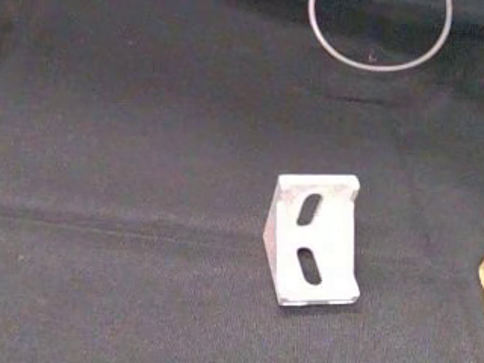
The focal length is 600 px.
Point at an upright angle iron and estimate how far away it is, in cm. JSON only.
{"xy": [315, 241], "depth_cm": 27.1}
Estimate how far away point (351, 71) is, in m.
0.39
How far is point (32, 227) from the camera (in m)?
0.28
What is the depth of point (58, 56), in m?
0.38
